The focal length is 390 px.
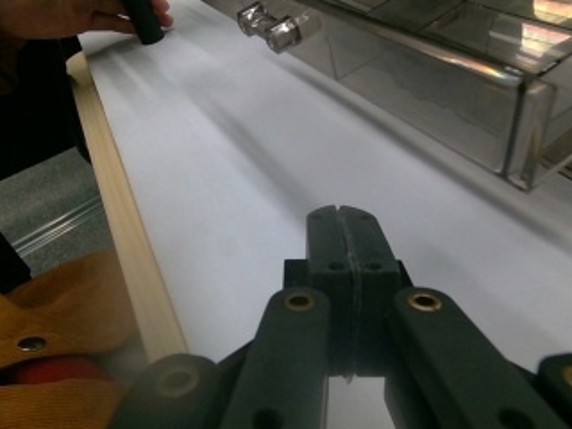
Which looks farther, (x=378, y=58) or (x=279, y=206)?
(x=279, y=206)

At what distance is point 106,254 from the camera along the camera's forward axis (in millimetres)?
405

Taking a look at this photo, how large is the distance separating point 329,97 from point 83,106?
247mm

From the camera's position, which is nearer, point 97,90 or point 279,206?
point 279,206

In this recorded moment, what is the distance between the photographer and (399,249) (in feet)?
0.55

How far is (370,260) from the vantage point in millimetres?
82

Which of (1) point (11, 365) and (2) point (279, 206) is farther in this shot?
(1) point (11, 365)

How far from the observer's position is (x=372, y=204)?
0.613 ft

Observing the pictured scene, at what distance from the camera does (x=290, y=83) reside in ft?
0.91

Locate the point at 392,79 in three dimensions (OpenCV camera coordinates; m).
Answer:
(0.032, -0.040, 0.114)

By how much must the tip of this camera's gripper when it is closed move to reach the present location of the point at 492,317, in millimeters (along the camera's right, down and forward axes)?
(62, 31, 27)

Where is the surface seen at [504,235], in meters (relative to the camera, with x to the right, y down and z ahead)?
(0.092, 0.009, 0.159)

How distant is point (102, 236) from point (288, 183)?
3.944 ft

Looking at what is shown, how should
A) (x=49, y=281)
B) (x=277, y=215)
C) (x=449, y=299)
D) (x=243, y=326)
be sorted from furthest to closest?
(x=49, y=281) → (x=277, y=215) → (x=243, y=326) → (x=449, y=299)

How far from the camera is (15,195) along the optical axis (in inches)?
59.99

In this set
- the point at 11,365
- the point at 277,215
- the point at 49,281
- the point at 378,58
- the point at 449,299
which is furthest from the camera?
the point at 49,281

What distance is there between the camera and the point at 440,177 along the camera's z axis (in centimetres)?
18.7

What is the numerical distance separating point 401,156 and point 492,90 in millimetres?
122

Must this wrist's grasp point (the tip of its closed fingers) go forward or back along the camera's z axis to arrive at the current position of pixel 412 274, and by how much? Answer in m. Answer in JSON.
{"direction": "forward", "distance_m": 0.047}

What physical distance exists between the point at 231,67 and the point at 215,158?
0.365ft

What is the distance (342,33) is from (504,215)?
106 millimetres

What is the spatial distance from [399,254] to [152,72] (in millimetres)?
278

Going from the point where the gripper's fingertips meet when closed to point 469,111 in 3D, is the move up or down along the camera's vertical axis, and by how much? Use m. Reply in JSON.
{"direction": "up", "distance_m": 0.032}

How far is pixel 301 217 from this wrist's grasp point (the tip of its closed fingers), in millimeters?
81

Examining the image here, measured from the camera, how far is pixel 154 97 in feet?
1.02

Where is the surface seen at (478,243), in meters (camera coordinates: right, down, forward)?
(0.081, 0.012, 0.160)

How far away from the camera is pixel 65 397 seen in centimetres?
22.4
